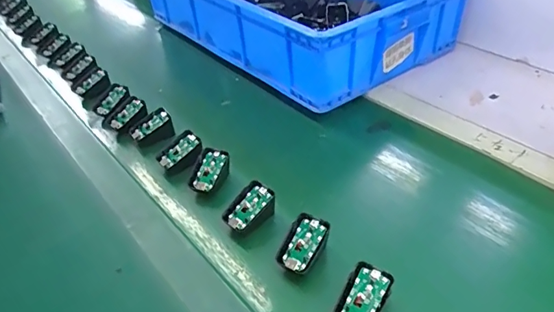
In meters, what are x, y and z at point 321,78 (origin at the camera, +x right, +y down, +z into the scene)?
(0.072, -0.124, 0.715)

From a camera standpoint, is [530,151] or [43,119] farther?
[43,119]

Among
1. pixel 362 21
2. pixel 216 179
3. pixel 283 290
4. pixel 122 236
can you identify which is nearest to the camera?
pixel 283 290

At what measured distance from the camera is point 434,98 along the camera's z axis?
2.527 ft

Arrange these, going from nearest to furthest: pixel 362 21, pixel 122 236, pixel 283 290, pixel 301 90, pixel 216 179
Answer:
pixel 283 290 → pixel 122 236 → pixel 216 179 → pixel 362 21 → pixel 301 90

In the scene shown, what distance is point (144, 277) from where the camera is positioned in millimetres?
525

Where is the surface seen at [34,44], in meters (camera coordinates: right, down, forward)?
(-0.627, -0.287, 1.141)

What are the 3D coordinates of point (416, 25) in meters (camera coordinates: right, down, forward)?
(0.245, -0.230, 0.780)

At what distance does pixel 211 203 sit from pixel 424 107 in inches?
15.75

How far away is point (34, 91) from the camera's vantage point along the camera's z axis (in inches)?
33.88

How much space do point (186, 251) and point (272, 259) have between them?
109 mm

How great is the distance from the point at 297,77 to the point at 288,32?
8.1 centimetres

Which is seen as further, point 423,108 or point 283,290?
point 423,108

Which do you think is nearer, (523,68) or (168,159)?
(168,159)

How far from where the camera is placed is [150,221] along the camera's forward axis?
586 millimetres

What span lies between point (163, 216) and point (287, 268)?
19.5cm

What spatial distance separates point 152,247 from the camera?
555 mm

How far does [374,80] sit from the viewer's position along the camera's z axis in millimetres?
809

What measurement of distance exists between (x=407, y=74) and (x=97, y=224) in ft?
1.985

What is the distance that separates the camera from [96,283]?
0.523 m

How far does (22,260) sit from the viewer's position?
52.8 cm

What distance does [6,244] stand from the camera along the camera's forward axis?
1.747ft

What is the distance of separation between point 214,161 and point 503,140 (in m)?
0.430
